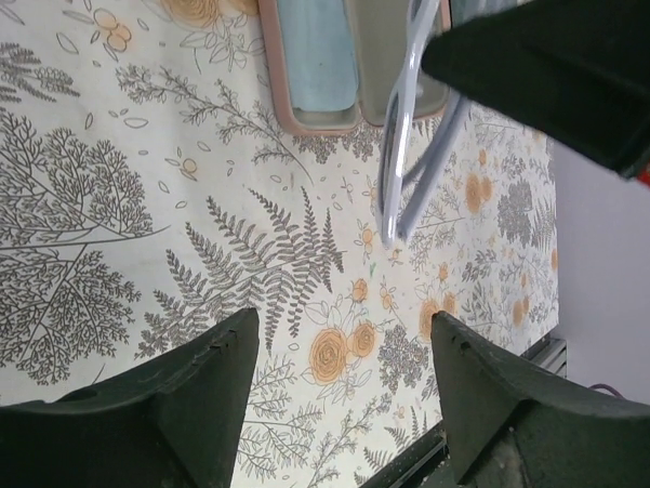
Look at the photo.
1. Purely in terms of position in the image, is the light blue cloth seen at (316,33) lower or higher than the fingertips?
higher
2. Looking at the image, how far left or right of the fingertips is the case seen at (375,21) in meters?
right: 0.020m
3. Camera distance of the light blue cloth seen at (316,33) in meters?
0.282m
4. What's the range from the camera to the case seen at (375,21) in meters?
0.286m
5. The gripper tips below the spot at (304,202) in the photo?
yes
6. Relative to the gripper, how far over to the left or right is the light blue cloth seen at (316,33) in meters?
left: 0.021m
